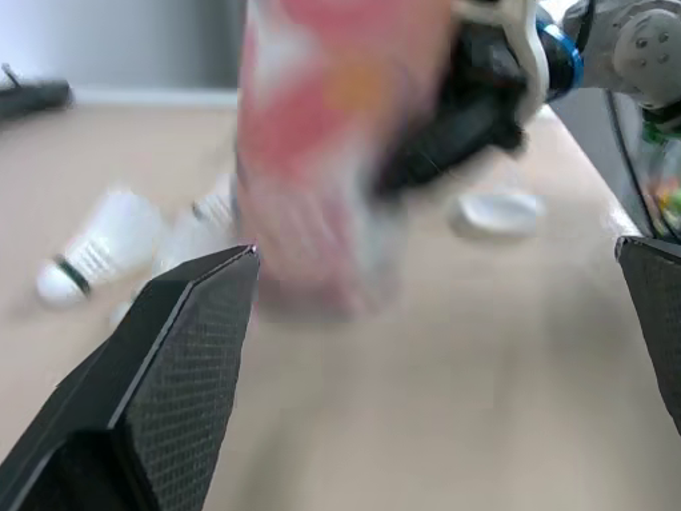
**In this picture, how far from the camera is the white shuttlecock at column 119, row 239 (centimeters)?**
approximately 35 centimeters

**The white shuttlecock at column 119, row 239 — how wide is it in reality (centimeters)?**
approximately 4 centimeters

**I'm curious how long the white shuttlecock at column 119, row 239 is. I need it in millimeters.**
approximately 88 millimeters

